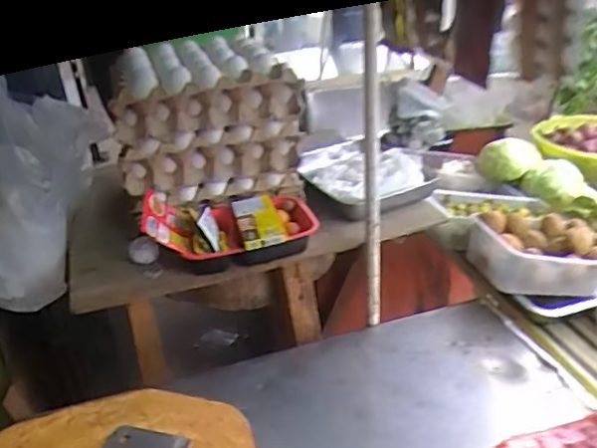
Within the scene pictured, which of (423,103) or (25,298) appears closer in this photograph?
(25,298)

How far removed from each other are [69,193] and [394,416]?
2.291ft

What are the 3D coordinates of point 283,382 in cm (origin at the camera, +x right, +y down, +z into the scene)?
(-2.3, 23.7, 89.2)

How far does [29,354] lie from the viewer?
1332mm

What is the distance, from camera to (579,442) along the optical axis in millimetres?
712

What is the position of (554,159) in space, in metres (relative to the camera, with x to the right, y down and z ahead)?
(0.565, -0.141, 1.314)

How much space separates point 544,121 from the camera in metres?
1.53

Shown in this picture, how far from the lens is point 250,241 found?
0.86 m

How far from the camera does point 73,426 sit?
2.329 feet

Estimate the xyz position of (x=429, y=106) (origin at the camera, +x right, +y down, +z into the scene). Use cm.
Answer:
(29.2, -26.3, 132.8)

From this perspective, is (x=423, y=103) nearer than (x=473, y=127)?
Yes

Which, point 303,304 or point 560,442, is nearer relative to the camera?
point 560,442

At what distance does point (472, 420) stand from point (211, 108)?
585 millimetres

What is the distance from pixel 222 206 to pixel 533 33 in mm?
574

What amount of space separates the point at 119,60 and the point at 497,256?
722 millimetres

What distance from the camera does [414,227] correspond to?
980mm

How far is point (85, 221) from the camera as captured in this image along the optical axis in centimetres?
112.1

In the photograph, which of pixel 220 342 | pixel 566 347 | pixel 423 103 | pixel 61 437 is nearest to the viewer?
pixel 61 437

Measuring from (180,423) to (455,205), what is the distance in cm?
67.3

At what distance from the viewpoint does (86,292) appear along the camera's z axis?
2.914ft

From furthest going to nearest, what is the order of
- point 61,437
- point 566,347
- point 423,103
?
point 423,103, point 566,347, point 61,437

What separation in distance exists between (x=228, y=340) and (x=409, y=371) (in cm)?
130.4

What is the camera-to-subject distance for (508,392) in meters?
0.83
